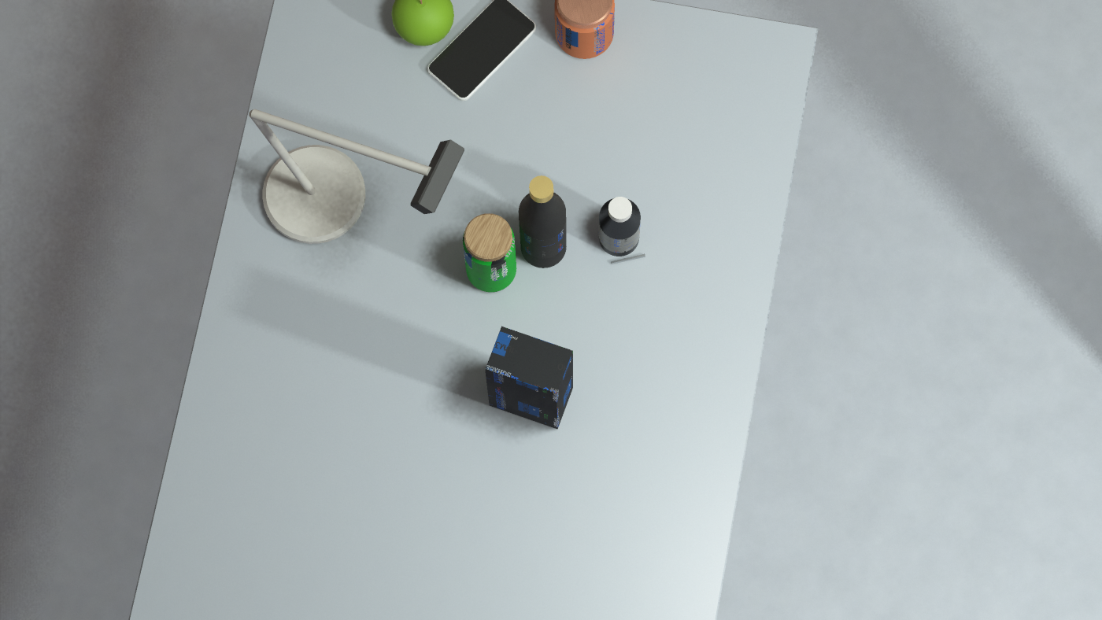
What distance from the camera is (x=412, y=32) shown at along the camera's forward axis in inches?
145.76

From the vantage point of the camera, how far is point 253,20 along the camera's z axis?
15.239 feet

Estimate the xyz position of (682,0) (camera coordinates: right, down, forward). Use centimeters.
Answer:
(21.7, -51.2, 464.8)

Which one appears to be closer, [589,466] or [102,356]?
[589,466]

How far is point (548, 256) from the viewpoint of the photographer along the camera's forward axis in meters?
3.620

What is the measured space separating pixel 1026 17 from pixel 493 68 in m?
1.249

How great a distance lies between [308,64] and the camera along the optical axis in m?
3.753

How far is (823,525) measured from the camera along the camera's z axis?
4.386 metres

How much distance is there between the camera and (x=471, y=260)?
11.645 feet

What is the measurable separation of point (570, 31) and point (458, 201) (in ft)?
0.873

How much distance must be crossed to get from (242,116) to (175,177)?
0.487ft

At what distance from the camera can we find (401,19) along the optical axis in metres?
3.702

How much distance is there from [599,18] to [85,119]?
4.135 ft

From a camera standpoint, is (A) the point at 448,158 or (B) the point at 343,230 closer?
(A) the point at 448,158

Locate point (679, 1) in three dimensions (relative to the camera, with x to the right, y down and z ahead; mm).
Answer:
(213, -510, 4648)

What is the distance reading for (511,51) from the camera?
3.747m

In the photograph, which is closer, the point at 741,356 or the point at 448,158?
the point at 448,158

